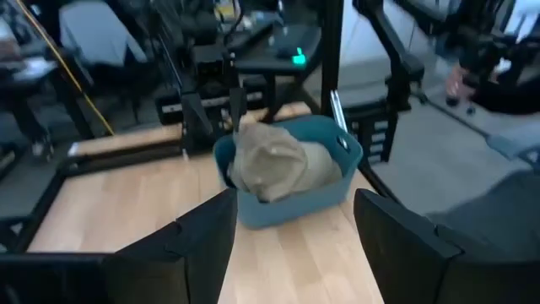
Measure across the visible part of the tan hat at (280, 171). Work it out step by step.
True span ≈ 14.3 cm
Endpoints: (267, 202), (295, 137)
Apparent span = √((295 - 267)² + (202 - 137)²) = 71 px
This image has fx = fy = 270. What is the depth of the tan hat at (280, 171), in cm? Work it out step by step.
Depth = focal length · true span / apparent span = 270 · 14.3 / 71 = 54.4 cm
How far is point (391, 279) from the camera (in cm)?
8.0
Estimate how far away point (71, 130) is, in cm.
266.8
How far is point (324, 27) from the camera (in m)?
0.652
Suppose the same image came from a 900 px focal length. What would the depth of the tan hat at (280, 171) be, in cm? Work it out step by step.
Depth = focal length · true span / apparent span = 900 · 14.3 / 71 = 181.3 cm
